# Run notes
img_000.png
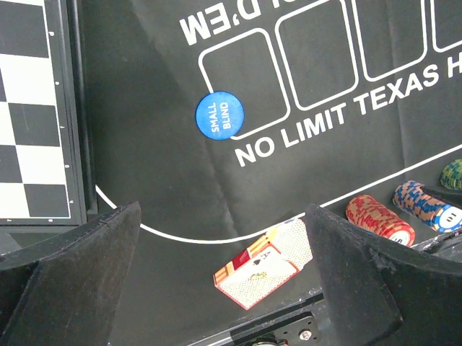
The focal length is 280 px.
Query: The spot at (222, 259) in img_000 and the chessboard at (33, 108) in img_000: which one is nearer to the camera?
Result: the chessboard at (33, 108) in img_000
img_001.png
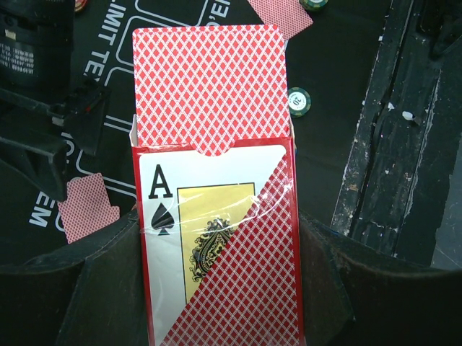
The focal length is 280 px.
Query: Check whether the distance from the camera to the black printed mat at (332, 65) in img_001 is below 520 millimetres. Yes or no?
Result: yes
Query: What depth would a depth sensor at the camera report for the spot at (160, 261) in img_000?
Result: about 351 millimetres
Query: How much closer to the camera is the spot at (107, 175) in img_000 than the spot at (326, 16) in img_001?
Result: 116 millimetres
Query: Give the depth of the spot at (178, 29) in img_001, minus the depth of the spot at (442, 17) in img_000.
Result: -169 millimetres
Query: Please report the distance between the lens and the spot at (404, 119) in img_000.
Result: about 324 millimetres
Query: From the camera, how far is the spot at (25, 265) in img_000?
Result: about 71 millimetres
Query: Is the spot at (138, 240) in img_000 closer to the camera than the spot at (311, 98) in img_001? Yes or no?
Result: yes
